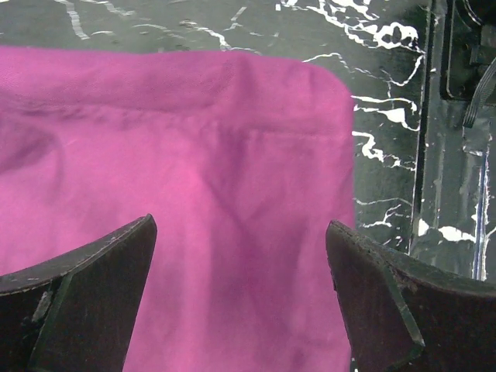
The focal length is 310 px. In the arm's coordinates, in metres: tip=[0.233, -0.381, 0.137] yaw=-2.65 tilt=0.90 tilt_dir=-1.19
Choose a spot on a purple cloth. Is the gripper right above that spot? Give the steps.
Purple cloth: pixel (228, 145)
Where the gripper would land: (227, 217)
Offset right in the picture ≈ 0.000 m
Offset up in the picture ≈ 0.050 m
Picture right, in the arm's axes = (cos(yaw), sin(yaw)) = (cos(-2.65), sin(-2.65)) = (-0.882, -0.472)
Picture up, in the arm's axes = (-sin(yaw), cos(yaw)) = (0.472, -0.882)
Move = offset right · picture right + offset up · picture up = 0.000 · (-0.882, -0.472) + 0.050 · (0.472, -0.882) = (0.024, -0.044) m
New position = tip + move = (0.233, -0.381) + (0.024, -0.044) = (0.257, -0.425) m
Length of the move = √(0.024² + (-0.044)²) = 0.050 m
Lined up (within 0.02 m)? 0.050 ≥ 0.02, so no
